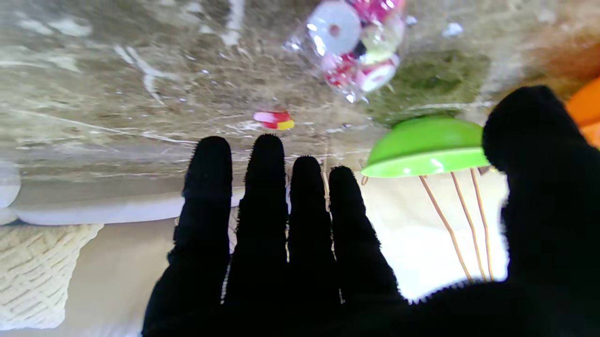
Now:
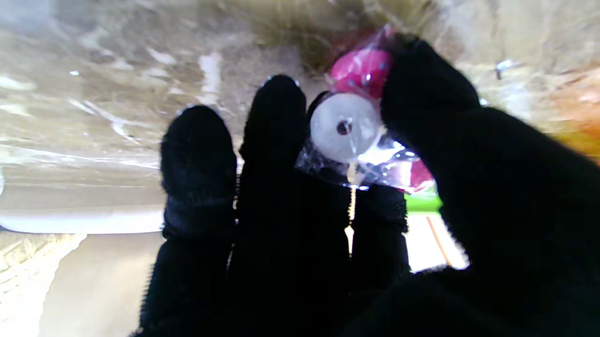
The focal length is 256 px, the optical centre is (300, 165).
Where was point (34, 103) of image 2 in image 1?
[84, 52]
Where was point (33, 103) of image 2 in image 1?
[83, 53]
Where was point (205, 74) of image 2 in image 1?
[232, 7]
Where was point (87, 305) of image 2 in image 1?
[109, 289]
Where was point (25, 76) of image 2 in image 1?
[85, 18]
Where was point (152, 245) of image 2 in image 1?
[167, 231]
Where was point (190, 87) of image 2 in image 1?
[218, 23]
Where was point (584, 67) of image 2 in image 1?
out of view
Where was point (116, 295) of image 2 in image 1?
[136, 279]
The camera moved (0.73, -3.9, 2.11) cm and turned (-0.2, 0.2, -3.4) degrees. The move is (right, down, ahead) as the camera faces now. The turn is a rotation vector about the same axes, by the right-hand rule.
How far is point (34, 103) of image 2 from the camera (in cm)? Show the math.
Same point in image 1: (84, 52)
Lens distortion: too large to triangulate
Estimated depth ≈ 11.1 cm
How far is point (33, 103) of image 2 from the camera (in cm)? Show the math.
Same point in image 1: (83, 53)
Lens distortion: too large to triangulate
Estimated depth ≈ 11.2 cm
